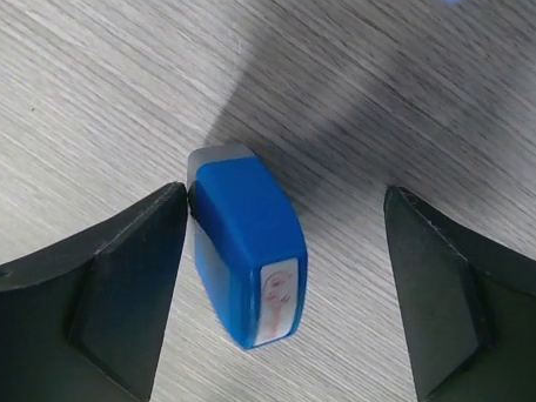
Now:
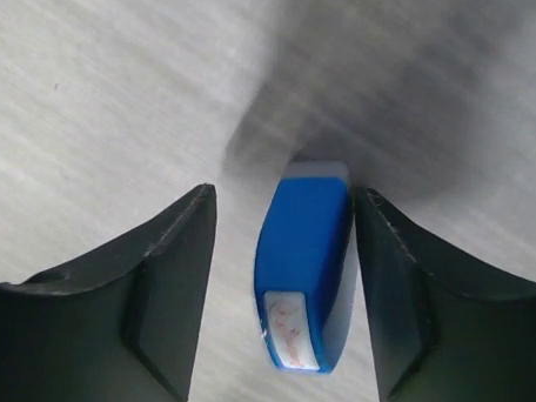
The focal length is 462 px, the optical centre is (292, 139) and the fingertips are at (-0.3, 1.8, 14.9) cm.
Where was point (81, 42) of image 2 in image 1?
[58, 70]
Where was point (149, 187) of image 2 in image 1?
[118, 206]
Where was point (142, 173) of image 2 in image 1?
[112, 193]
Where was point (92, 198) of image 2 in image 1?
[65, 216]
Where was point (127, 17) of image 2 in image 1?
[100, 47]
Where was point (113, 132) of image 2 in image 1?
[85, 154]
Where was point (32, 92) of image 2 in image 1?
[10, 114]
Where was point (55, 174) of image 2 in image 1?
[29, 193]
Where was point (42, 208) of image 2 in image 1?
[15, 225]
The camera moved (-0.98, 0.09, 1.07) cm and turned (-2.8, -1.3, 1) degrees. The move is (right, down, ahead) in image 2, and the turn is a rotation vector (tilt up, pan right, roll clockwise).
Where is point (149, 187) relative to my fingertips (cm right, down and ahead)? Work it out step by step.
Same point in image 1: (118, 206)
Lens distortion: small
Corrected for the turn = (118, 206) rotated by (2.8, 1.3, -1) degrees = (132, 186)
Parallax in x = 132 − 149 = -17 px
Pixels from centre = 132 − 292 = -160 px
Depth = (focal length × move right − pixels from centre × move ahead) / parallax = (462 × (-0.98) − (-160) × 1.07) / (-17) = (-452.76 − (-171.2)) / (-17) = -281.56 / (-17) = 16.6 cm
Right of the camera = (x − centre x) × depth / focal length = (149 − 292) × 16.6 / 462 = -5.1 cm
Down from the camera = (y − centre y) × depth / focal length = (187 − 139) × 16.6 / 462 = 1.7 cm
Offset = (right, down, depth) − fingertips = (-5.1, 1.7, 16.6) − (-0.3, 1.8, 14.9) = (-4.8, -0.1, 1.7) cm
Would the fingertips close on that exact spot? maybe
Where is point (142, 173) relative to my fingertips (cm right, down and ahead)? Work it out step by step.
Same point in image 1: (112, 193)
Lens distortion: small, but the point shifts too little to triangulate reliably
Depth ≈ 17.0 cm
Right of the camera = (x − centre x) × depth / focal length = (142 − 292) × 17.0 / 462 = -5.5 cm
Down from the camera = (y − centre y) × depth / focal length = (173 − 139) × 17.0 / 462 = 1.3 cm
Offset = (right, down, depth) − fingertips = (-5.5, 1.3, 17.0) − (-0.3, 1.8, 14.9) = (-5.2, -0.5, 2.1) cm
Would the fingertips close on that exact spot? no
